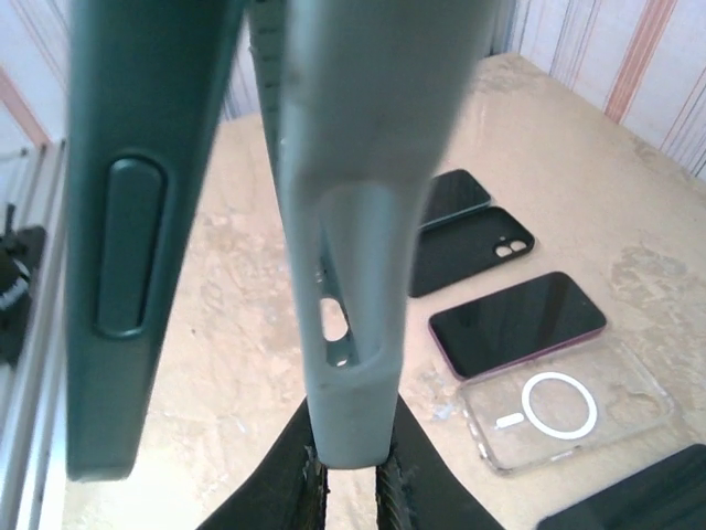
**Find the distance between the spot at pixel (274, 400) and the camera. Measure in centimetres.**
37.0

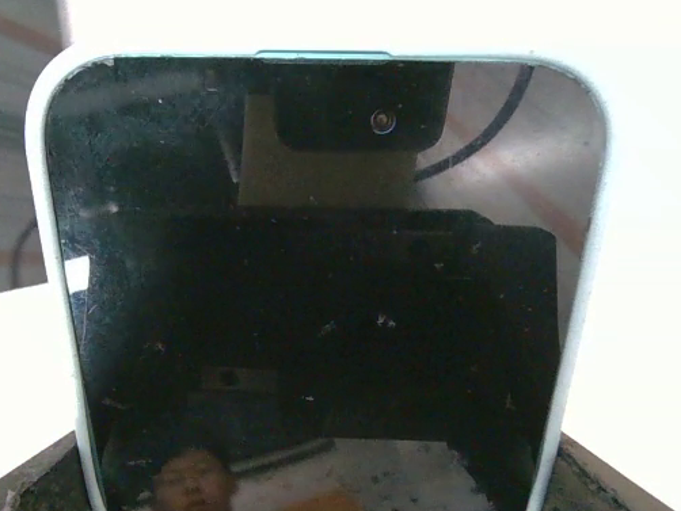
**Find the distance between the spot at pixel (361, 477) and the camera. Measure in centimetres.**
8.6

